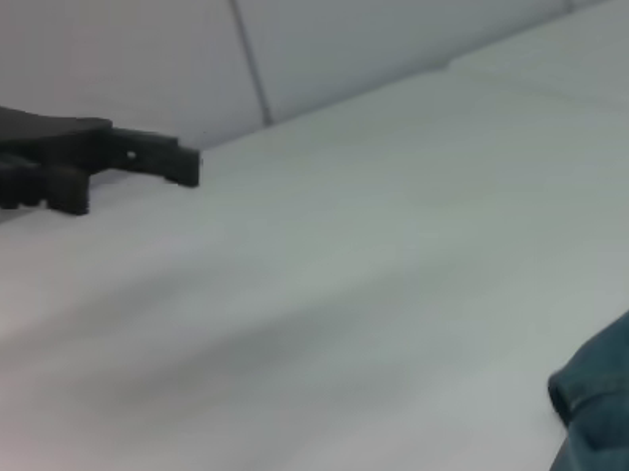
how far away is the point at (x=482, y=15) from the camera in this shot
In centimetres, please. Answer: 105.3 centimetres
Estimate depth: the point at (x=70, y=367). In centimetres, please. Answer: 61.1 centimetres
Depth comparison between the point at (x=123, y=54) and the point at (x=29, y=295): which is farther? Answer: the point at (x=123, y=54)
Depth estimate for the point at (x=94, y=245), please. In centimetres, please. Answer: 79.8 centimetres
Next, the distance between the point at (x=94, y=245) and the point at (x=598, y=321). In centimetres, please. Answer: 44.7 centimetres
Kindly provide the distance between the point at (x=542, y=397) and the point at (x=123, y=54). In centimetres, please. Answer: 60.6 centimetres
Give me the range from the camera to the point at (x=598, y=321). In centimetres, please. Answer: 49.1 centimetres
